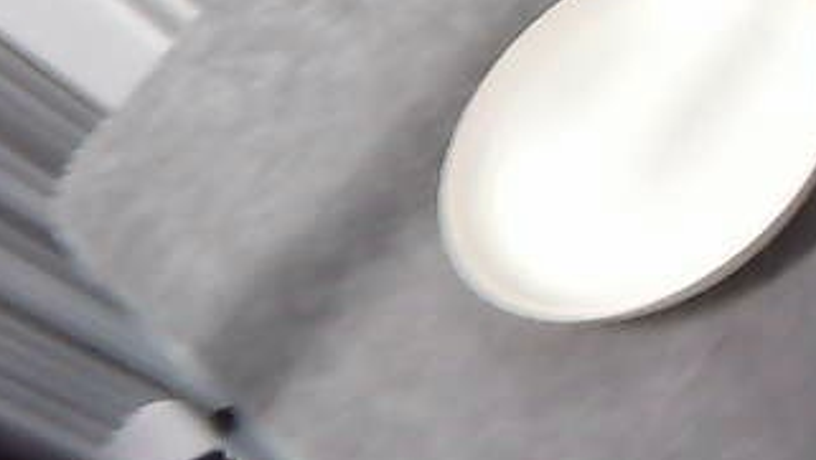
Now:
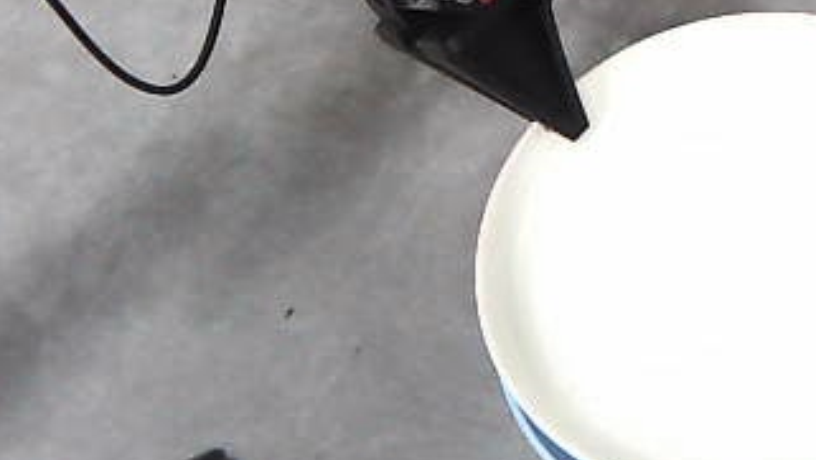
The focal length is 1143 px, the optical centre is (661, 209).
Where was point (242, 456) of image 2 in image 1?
[593, 441]
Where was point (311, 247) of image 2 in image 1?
hidden
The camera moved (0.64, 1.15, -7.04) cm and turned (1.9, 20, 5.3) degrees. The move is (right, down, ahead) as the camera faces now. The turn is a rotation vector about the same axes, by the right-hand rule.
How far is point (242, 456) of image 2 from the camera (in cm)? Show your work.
Match in image 1: (593, 441)
Lens distortion: small
Corrected for the turn = (593, 441) rotated by (-1.9, -20, -5.3) degrees = (191, 528)
Parallax in y = 528 - 456 = 72 px
Pixels from centre = 528 - 209 = 319 px
Depth = (focal length * move down - pixels from centre * move ahead) / parallax = (1143 * 1.15 - 319 * (-7.04)) / 72 = (1314.45 - (-2245.76)) / 72 = 3560.21 / 72 = 49.4 cm
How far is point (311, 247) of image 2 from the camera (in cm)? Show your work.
Match in image 1: hidden, so can't triangulate
Depth ~ 53.1 cm
